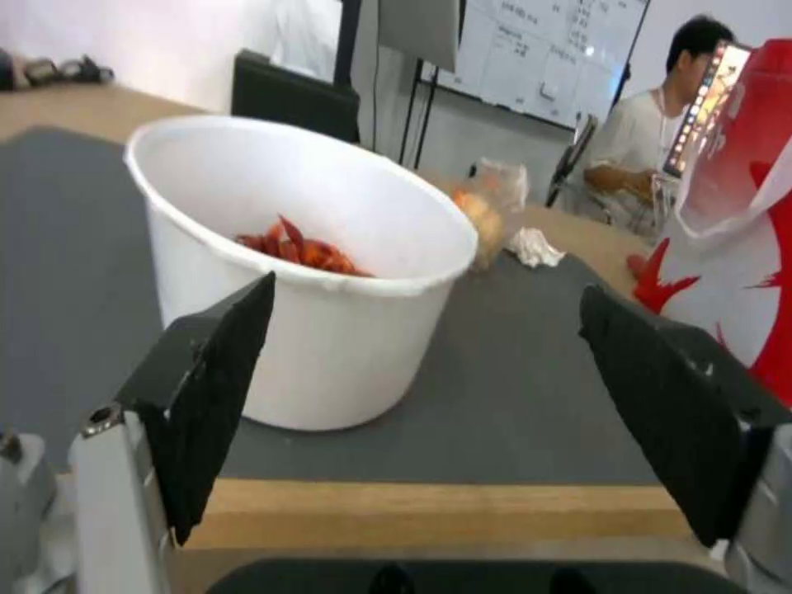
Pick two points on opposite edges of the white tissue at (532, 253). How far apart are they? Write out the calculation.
True span ≈ 4.6 cm
Opposite edges: (523, 264), (546, 239)
Span in the image = √((546 − 523)² + (264 − 239)²) = 34 px
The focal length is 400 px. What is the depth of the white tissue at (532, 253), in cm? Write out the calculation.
Distance from the camera = focal length × true span ÷ span in the image = 400 × 4.6 ÷ 34 = 54.1 cm
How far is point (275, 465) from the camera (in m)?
0.228
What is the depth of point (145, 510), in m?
0.063
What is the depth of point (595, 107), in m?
3.143
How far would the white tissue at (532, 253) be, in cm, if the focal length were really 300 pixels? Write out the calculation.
Distance from the camera = focal length × true span ÷ span in the image = 300 × 4.6 ÷ 34 = 40.6 cm
